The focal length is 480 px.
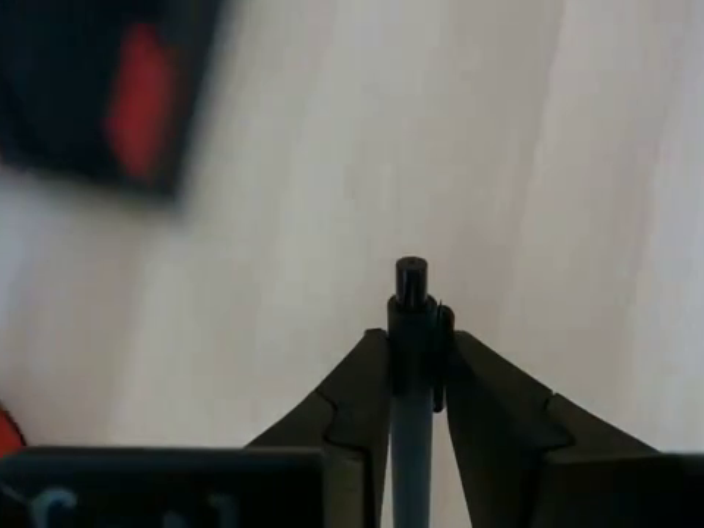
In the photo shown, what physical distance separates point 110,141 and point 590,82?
19.4 cm

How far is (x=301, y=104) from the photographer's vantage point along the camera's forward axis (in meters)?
0.196

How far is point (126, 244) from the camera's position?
193 mm

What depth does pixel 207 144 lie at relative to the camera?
0.648 ft

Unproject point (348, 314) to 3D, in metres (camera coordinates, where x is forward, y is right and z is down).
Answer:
(0.189, -0.001, 0.020)

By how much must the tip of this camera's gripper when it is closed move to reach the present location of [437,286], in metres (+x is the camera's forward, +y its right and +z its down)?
(0.078, 0.022, -0.011)

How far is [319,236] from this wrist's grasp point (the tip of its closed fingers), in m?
0.092

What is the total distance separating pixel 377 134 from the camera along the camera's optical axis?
0.633 ft

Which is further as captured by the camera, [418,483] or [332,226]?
[332,226]

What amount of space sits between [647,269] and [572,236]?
0.103ft

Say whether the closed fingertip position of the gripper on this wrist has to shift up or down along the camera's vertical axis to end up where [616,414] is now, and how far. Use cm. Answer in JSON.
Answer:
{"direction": "down", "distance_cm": 3.8}

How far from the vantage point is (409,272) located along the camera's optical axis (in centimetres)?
8.9

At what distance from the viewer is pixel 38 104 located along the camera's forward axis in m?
0.192

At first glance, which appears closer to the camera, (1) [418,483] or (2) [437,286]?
(1) [418,483]

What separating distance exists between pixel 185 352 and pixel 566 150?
0.566ft

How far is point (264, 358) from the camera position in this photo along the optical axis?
189 mm

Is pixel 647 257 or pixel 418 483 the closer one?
pixel 418 483

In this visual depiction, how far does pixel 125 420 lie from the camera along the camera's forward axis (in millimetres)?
190

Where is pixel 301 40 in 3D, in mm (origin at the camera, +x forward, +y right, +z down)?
(197, -21, -93)

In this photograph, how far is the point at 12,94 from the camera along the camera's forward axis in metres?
0.195

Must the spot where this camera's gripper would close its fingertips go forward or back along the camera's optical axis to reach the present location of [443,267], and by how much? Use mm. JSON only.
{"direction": "forward", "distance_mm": 79}

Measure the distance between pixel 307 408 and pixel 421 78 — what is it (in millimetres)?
162

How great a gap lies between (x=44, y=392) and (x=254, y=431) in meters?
0.088

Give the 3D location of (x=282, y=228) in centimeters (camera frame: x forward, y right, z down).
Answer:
(19.3, -2.8, -1.4)

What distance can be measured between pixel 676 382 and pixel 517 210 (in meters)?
0.090
